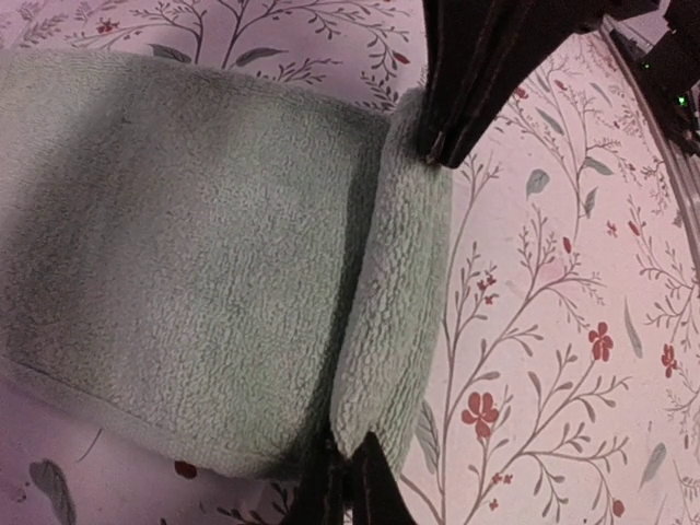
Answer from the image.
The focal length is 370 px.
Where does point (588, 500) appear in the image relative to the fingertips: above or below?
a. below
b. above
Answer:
a. below
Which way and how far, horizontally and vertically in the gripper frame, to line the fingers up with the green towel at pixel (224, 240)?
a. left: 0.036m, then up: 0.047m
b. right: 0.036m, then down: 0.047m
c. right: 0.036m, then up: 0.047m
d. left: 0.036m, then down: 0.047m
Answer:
a. left: 0.036m, then up: 0.047m
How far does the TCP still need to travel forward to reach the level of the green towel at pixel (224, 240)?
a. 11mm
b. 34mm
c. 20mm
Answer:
b. 34mm
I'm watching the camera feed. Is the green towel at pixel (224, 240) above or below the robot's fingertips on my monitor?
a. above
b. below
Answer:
a. above
